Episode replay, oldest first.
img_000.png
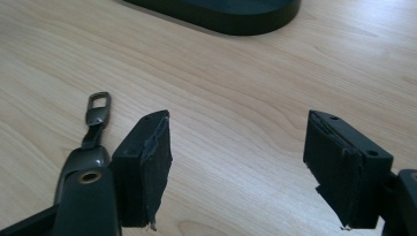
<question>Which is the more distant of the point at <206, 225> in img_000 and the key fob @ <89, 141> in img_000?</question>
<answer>key fob @ <89, 141> in img_000</answer>
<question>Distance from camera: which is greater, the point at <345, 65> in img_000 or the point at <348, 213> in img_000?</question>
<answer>point at <345, 65> in img_000</answer>
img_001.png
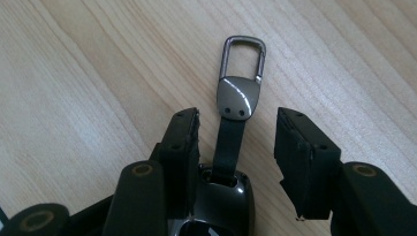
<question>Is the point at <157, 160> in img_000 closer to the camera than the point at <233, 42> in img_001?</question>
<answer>Yes</answer>
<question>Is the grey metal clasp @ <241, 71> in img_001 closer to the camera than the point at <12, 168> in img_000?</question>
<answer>Yes</answer>
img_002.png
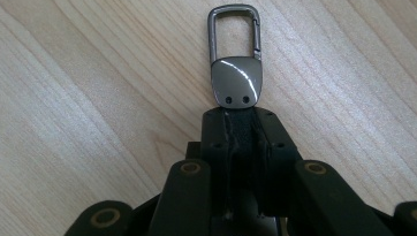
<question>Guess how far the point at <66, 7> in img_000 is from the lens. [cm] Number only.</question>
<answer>35.7</answer>
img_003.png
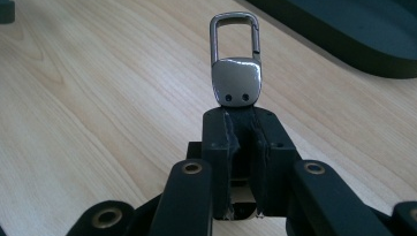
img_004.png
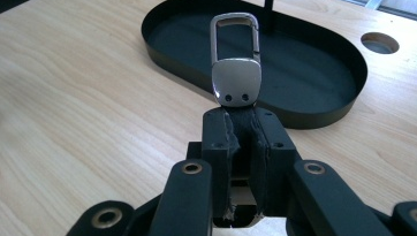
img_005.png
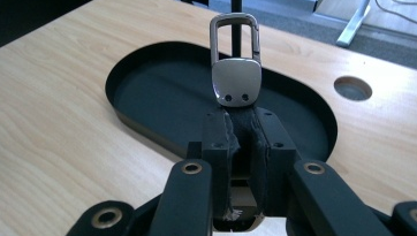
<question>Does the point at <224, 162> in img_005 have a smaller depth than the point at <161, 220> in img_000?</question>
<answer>Yes</answer>
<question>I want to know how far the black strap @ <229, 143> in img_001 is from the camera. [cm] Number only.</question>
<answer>11.8</answer>
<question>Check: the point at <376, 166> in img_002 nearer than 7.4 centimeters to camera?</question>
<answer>No</answer>
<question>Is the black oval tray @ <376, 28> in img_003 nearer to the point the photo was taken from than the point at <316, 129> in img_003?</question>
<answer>No</answer>
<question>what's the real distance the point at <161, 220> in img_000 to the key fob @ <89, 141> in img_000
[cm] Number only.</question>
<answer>9.1</answer>
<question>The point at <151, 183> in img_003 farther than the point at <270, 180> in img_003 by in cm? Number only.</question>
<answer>12.6</answer>
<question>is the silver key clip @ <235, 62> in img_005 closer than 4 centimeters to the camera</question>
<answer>No</answer>
